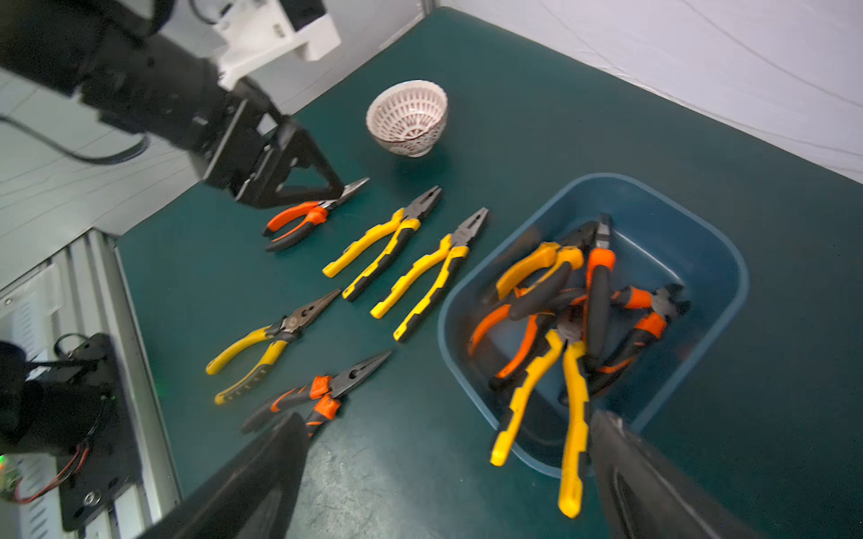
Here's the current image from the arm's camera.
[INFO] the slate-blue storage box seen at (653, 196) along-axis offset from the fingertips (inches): 9.2
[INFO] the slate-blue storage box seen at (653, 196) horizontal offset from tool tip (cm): right: 20.6
